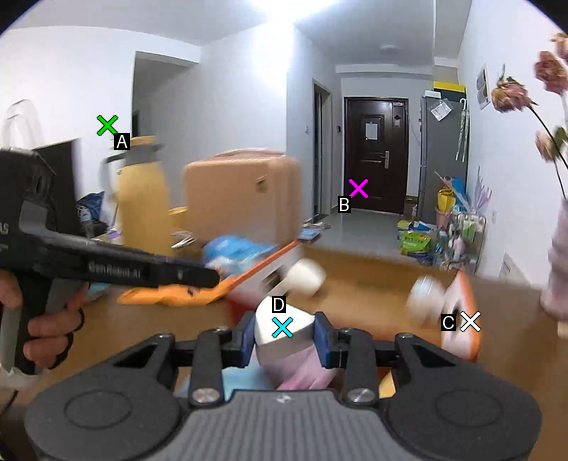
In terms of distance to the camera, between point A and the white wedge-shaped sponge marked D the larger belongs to point A.
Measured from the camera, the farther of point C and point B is point B.
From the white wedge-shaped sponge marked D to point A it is 2976 mm.
